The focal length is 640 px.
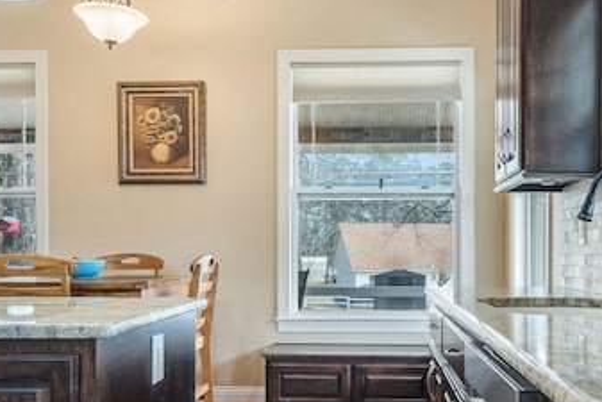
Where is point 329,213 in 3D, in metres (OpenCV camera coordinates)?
(0.21, 0.09, 4.49)

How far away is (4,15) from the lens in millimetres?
4734

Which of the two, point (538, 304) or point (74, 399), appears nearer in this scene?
point (74, 399)

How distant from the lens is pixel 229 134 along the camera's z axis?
4526 millimetres

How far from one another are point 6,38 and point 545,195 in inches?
148

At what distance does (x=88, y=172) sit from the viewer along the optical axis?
4.62m

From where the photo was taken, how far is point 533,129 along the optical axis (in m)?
2.39

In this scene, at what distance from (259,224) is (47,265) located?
5.44ft

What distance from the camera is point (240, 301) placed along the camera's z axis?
14.6ft

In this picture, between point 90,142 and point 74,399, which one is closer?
point 74,399

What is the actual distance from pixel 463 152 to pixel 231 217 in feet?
5.41

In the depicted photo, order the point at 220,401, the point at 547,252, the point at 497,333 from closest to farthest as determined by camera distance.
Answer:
1. the point at 497,333
2. the point at 547,252
3. the point at 220,401

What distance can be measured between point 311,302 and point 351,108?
1.38 metres

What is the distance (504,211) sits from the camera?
4277 mm

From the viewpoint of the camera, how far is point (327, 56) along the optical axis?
14.6ft

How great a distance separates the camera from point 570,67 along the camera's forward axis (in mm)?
2413

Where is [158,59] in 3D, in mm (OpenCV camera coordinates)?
(-967, -953, 4603)

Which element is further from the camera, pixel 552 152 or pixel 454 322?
pixel 552 152

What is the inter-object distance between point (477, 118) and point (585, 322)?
303 centimetres

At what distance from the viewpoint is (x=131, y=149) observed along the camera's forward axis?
4.57 m

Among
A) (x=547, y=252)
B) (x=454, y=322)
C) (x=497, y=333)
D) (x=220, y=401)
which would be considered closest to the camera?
(x=497, y=333)

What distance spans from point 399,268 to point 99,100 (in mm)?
2378

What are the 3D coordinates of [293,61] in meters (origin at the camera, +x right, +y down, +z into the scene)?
(-0.04, -0.94, 4.49)
